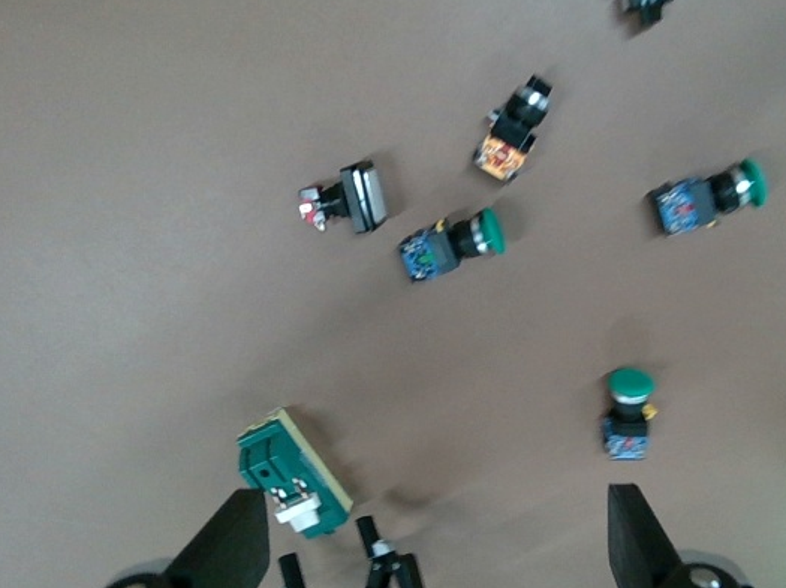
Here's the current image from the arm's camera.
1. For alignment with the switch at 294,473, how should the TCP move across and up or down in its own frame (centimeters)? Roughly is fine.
The gripper should go 14 cm left and 14 cm down.
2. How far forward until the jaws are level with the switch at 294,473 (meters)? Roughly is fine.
0.32 m along the approach axis.
